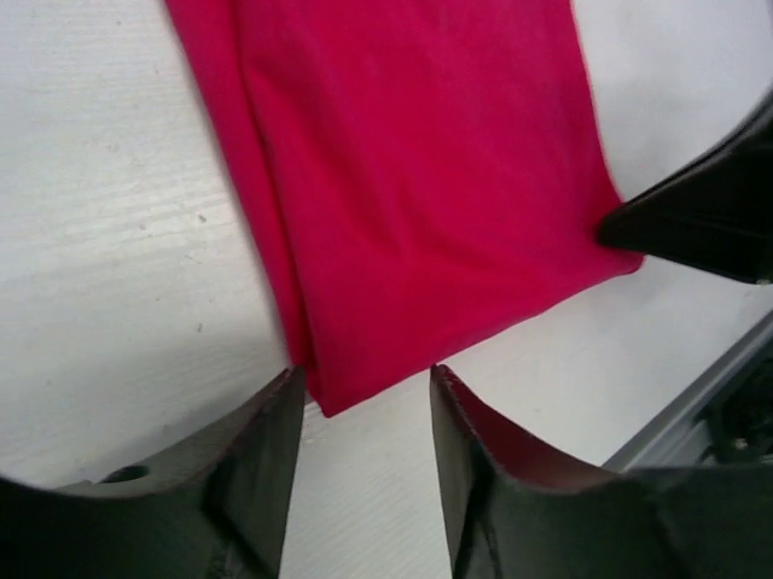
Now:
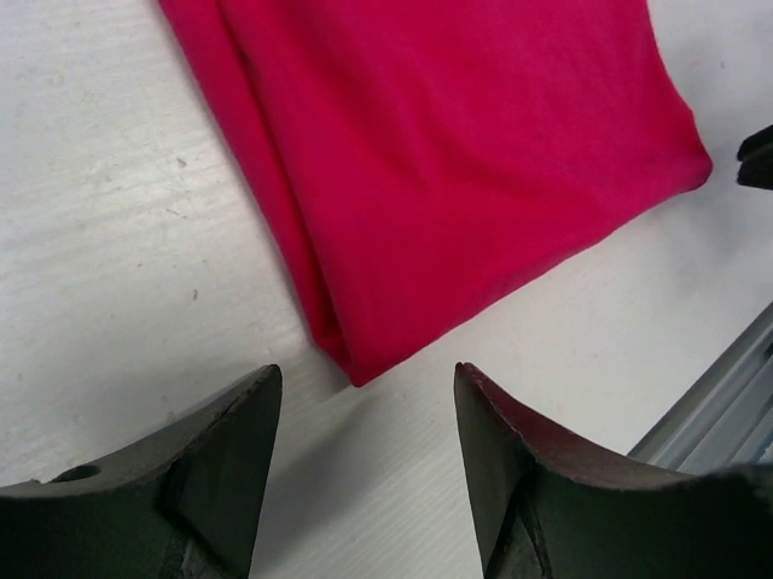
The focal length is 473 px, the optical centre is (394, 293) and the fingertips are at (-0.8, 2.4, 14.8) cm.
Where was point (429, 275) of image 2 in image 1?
[397, 329]
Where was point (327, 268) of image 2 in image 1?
[312, 315]
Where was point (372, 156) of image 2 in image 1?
[359, 226]
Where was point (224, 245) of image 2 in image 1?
[228, 288]
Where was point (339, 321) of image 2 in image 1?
[318, 361]
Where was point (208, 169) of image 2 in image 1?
[223, 225]
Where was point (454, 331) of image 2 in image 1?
[414, 377]
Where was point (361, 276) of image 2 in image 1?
[340, 325]
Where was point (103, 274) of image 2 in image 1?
[127, 304]
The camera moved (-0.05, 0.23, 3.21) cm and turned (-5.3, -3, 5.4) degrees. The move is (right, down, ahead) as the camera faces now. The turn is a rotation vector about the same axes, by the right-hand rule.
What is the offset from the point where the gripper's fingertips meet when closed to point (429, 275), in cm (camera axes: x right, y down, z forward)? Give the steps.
In image 1: (397, 329)
Lens distortion: small
Without the rotation = (397, 329) rotated by (5.3, 3, -5.4) degrees = (423, 284)
Parallax in y = 284 - 275 = 9 px, too small to triangulate
Estimated depth: about 17.6 cm
Right of the camera = (x - centre x) * depth / focal length = (429 - 394) * 17.6 / 473 = 1.3 cm
Down from the camera = (y - centre y) * depth / focal length = (275 - 293) * 17.6 / 473 = -0.7 cm
From the fingertips = (right, down, depth) - fingertips = (1.3, -0.7, 17.6) - (-0.8, 2.4, 14.8) = (2.1, -3.1, 2.8) cm
Between the fingers? no
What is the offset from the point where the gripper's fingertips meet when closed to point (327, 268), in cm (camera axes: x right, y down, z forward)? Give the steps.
In image 1: (312, 315)
Lens distortion: small, but there's too little parallax to triangulate reliably
Estimated depth: about 15.5 cm
Right of the camera = (x - centre x) * depth / focal length = (327 - 394) * 15.5 / 473 = -2.2 cm
Down from the camera = (y - centre y) * depth / focal length = (268 - 293) * 15.5 / 473 = -0.8 cm
From the fingertips = (right, down, depth) - fingertips = (-2.2, -0.8, 15.5) - (-0.8, 2.4, 14.8) = (-1.4, -3.2, 0.7) cm
Between the fingers? no
